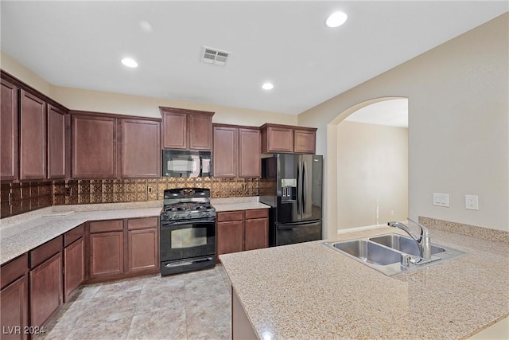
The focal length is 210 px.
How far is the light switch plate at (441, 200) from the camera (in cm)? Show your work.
Edges: (432, 200), (449, 200)
True span ≈ 16.0 cm
Span in the image = 449 - 432 = 17 px
Distance = focal length × true span / span in the image = 210 × 16.0 / 17 = 197.6 cm
